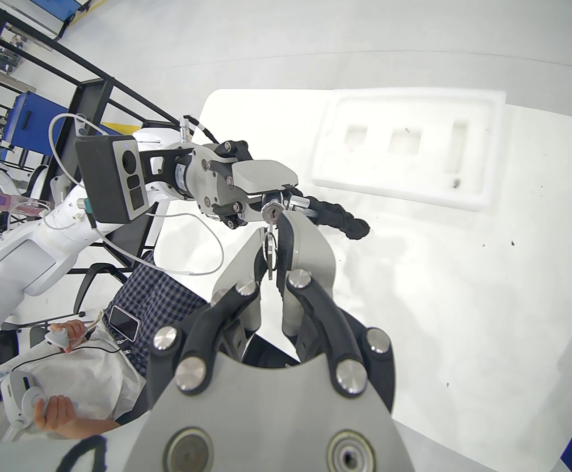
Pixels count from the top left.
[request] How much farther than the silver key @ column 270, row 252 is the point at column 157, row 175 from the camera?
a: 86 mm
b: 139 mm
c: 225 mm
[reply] b
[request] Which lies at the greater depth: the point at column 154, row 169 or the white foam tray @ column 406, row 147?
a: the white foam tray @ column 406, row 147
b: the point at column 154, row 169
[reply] a
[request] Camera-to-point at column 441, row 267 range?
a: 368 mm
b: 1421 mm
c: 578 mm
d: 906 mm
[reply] a
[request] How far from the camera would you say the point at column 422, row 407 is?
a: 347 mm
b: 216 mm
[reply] a
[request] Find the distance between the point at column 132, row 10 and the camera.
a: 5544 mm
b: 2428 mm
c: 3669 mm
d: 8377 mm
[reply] b
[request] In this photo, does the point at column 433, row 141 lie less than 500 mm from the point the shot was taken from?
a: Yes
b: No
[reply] a
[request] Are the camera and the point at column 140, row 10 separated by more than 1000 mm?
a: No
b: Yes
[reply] b
